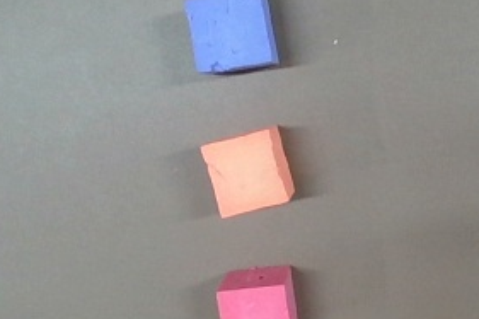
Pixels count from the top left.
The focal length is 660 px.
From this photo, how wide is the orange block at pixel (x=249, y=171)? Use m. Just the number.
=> 0.065
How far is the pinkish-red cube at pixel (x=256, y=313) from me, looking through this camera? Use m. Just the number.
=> 0.571
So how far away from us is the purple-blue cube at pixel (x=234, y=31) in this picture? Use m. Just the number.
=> 0.523
